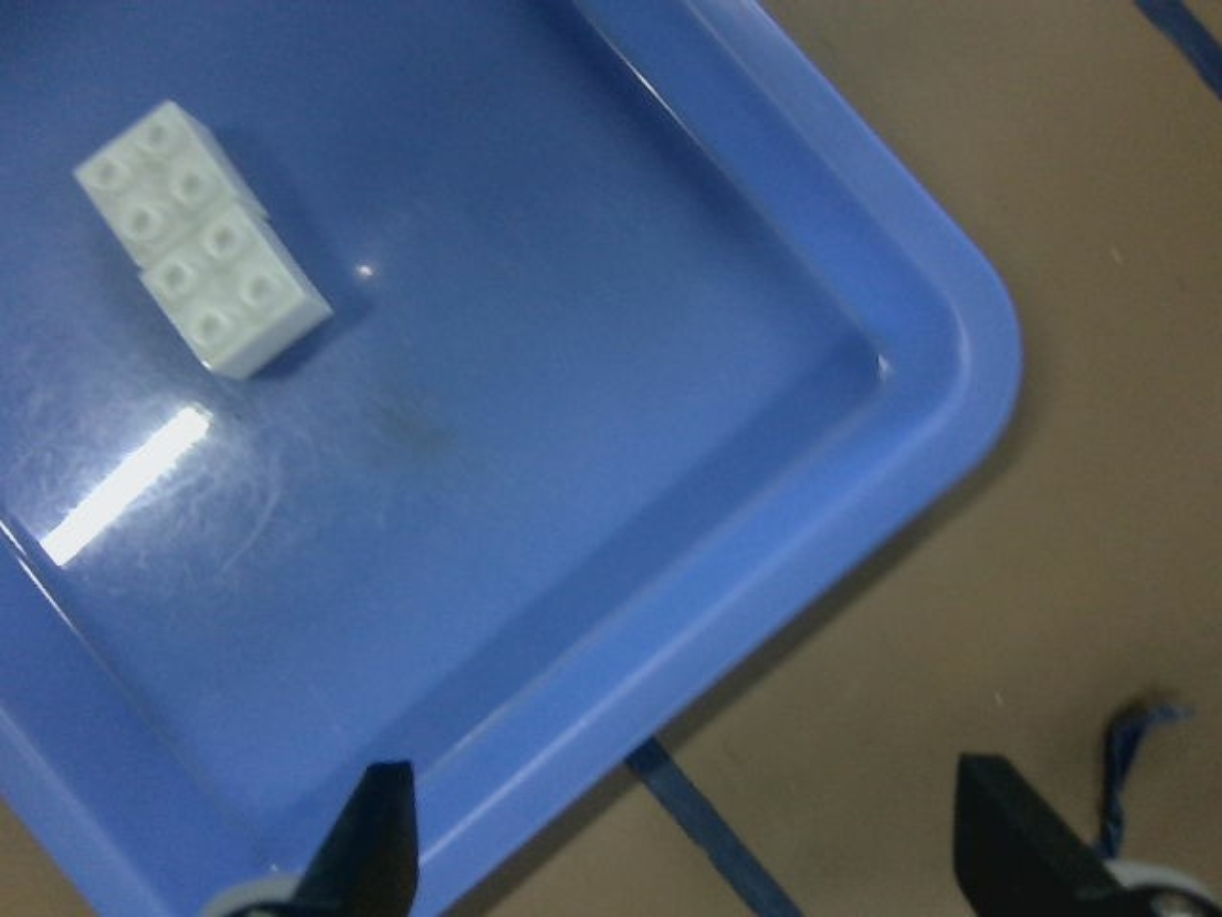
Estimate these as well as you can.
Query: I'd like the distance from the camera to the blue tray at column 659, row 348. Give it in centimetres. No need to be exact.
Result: ~24 cm.
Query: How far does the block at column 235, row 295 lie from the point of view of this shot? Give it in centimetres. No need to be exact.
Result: ~23 cm.
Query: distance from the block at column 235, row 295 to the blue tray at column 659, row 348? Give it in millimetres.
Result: ~110 mm.
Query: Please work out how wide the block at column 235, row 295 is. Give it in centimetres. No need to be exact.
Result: ~3 cm.
